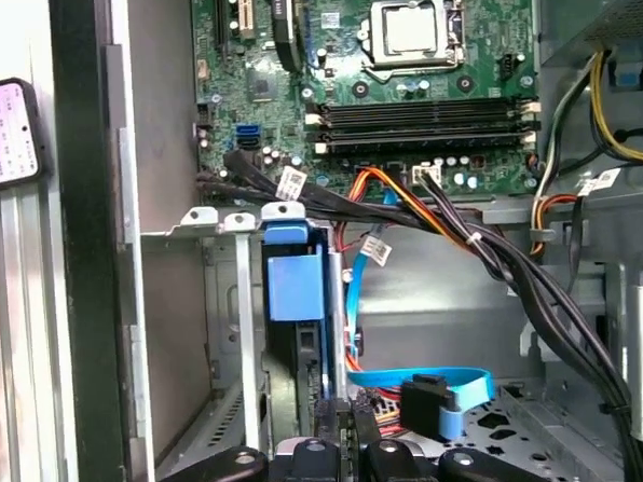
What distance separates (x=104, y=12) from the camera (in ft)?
0.530

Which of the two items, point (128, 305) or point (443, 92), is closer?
point (128, 305)

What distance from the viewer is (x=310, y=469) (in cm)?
9.8

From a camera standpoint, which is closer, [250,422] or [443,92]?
[250,422]

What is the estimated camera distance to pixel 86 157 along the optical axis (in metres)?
0.158

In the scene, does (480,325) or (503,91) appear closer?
(503,91)

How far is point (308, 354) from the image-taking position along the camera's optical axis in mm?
179

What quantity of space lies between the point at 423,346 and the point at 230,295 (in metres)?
0.155

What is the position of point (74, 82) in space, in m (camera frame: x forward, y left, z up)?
(0.158, 0.092, 0.059)

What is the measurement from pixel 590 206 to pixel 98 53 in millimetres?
255

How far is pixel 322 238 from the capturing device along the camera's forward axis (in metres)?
0.184

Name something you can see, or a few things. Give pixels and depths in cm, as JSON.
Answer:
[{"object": "disk", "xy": [295, 289], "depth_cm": 17.3}]

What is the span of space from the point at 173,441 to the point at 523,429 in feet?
0.693

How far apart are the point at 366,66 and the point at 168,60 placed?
13.5cm

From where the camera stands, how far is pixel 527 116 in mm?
293

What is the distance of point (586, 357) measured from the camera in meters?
0.200

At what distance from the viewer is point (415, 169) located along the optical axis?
0.287m

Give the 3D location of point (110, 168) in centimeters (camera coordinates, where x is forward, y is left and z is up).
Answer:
(16.1, 8.0, 2.7)
